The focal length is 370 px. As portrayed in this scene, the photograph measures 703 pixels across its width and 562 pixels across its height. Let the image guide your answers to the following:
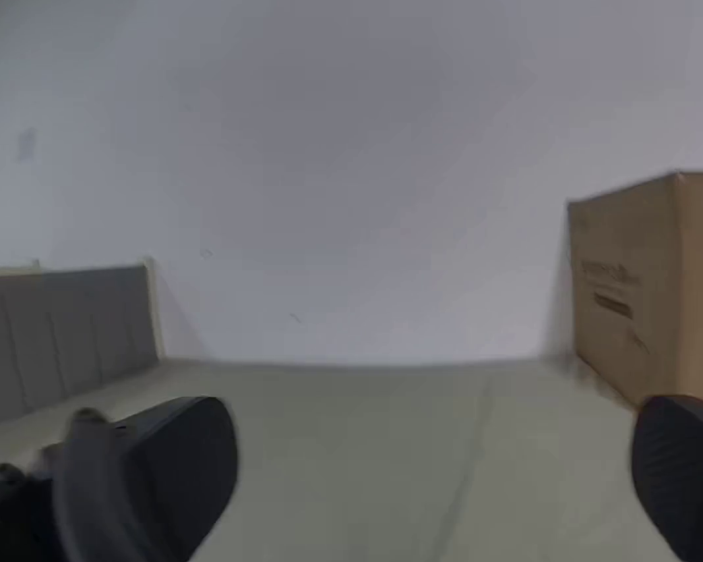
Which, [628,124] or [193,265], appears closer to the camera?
[628,124]

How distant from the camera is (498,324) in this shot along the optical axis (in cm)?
110.9

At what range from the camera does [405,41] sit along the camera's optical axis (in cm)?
110.7

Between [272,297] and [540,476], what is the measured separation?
3.200 feet

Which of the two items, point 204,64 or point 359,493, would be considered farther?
point 204,64

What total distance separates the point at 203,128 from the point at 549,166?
1259mm

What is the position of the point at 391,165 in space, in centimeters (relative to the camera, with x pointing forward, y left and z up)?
(115.1, -12.1, 36.7)

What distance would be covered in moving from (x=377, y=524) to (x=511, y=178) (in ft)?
3.325

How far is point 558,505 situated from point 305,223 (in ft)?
3.438

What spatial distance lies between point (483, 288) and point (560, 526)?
0.797 meters

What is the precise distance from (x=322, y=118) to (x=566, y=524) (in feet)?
4.151

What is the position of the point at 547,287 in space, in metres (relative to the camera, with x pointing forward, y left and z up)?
(1.067, -0.611, -0.034)

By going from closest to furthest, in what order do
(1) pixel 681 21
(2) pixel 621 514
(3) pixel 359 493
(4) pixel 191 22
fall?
(2) pixel 621 514, (3) pixel 359 493, (1) pixel 681 21, (4) pixel 191 22

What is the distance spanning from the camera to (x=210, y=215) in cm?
130.9

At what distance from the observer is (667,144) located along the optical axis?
91.4 centimetres

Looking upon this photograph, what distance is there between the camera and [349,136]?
1.176 meters

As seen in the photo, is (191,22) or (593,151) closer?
(593,151)

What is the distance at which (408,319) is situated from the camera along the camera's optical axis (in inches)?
46.13

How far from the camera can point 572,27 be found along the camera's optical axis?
95.8cm

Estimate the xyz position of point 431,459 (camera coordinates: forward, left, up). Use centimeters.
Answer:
(67.5, -14.0, -35.3)

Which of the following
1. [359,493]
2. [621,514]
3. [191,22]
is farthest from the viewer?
[191,22]

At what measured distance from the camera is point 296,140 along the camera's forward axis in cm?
121.8

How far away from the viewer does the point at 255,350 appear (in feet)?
4.261
